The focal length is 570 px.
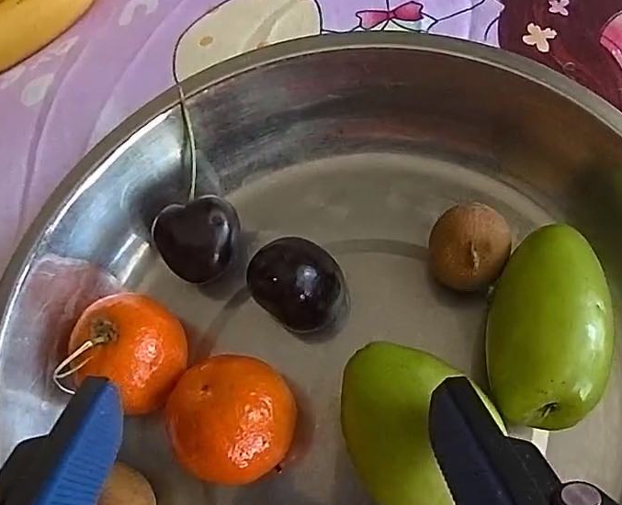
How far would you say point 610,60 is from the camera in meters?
0.184

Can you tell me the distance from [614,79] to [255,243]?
0.478 feet

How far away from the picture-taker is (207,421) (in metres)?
0.143

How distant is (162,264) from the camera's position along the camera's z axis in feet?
0.630

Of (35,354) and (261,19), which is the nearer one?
(35,354)

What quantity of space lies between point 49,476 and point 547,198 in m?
0.162

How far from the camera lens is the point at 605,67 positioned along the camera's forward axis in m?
0.183

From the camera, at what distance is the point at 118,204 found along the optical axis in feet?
0.599

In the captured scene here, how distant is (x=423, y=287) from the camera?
178 mm

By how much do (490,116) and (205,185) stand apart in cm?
9.9

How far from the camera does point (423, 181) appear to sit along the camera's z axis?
187mm

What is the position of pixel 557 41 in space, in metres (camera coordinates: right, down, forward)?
(0.096, -0.080, 0.191)

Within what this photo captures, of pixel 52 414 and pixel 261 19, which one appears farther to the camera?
pixel 261 19

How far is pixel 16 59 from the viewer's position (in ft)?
0.812

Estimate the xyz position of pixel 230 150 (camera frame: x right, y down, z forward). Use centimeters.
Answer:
(-2.7, -3.5, 18.9)

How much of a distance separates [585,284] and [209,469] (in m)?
0.112

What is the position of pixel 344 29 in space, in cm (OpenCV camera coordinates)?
(1.4, -8.7, 21.0)

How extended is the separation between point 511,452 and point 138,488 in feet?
0.379

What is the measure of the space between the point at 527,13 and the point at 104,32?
189 mm

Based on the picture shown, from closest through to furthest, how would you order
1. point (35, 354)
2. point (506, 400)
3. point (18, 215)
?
point (506, 400)
point (35, 354)
point (18, 215)

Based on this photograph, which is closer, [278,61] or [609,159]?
[609,159]

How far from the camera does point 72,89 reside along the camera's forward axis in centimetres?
22.2

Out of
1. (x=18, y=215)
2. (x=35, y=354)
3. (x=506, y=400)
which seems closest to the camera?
(x=506, y=400)
